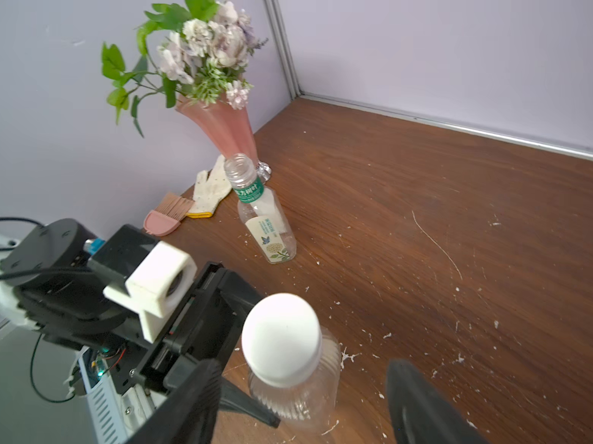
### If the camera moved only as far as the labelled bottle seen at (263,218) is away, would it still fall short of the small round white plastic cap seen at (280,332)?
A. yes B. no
B

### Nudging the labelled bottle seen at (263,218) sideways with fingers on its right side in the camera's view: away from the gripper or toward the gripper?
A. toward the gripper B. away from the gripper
B

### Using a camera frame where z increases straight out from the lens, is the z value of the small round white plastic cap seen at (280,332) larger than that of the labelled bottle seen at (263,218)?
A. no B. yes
A

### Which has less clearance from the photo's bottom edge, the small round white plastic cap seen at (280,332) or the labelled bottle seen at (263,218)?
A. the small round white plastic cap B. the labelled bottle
A

